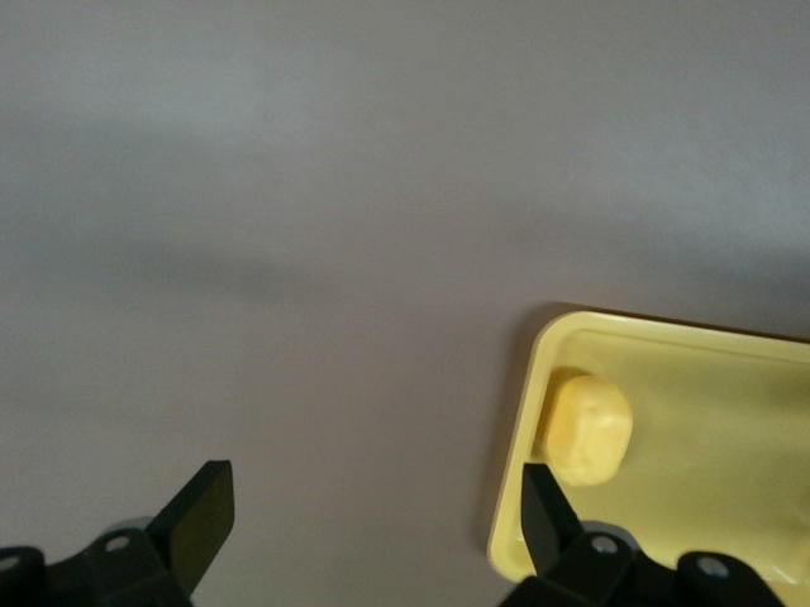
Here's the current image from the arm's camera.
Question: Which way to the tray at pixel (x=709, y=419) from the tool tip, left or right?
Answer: right

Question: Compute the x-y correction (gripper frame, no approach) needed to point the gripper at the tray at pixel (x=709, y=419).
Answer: right by 264mm / down by 53mm

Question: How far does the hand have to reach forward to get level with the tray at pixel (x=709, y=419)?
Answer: 243mm

